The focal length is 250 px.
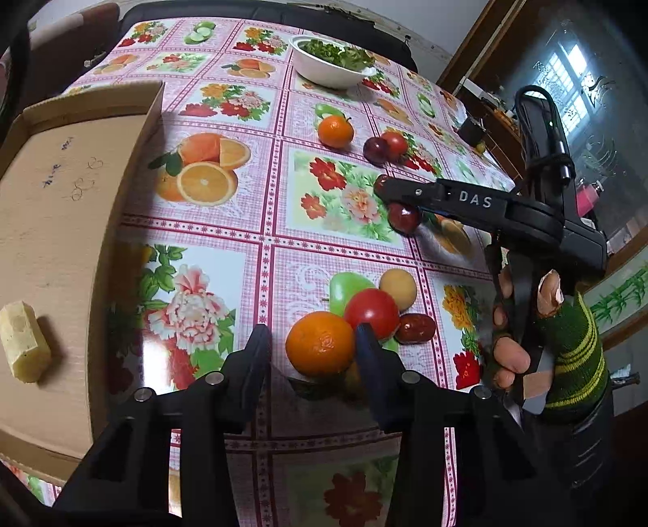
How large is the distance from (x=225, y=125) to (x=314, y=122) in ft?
0.337

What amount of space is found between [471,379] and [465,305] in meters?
0.066

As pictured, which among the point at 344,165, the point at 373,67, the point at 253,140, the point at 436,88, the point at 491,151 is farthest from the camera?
the point at 491,151

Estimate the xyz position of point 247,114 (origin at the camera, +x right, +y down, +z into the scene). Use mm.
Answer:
(-67, -157, 220)

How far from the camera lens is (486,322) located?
18.9cm

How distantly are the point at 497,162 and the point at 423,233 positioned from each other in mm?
1053

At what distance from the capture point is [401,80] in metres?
0.421

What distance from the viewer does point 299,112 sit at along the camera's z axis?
0.822 feet

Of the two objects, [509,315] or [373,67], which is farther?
[373,67]

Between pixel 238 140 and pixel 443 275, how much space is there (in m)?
0.218

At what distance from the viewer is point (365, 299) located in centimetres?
13.1

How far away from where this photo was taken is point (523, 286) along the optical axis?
4.74 inches

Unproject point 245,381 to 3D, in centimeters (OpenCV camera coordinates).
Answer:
(-2.3, 4.0, 7.8)

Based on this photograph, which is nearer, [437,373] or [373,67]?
[437,373]

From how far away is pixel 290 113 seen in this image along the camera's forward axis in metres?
0.244

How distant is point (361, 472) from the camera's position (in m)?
0.102

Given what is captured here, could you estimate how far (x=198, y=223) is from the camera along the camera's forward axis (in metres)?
0.147
